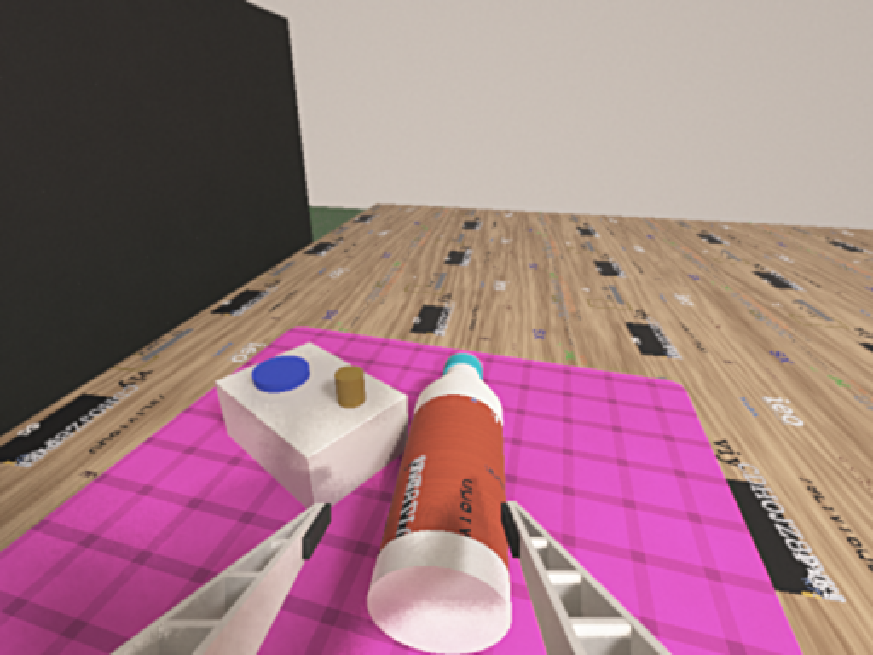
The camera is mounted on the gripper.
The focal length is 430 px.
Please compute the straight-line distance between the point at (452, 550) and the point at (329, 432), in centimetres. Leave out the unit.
10.5
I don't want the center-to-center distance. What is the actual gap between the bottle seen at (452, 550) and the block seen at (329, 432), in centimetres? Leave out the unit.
0.5
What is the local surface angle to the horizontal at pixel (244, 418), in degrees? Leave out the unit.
89
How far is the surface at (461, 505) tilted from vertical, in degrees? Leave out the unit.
77
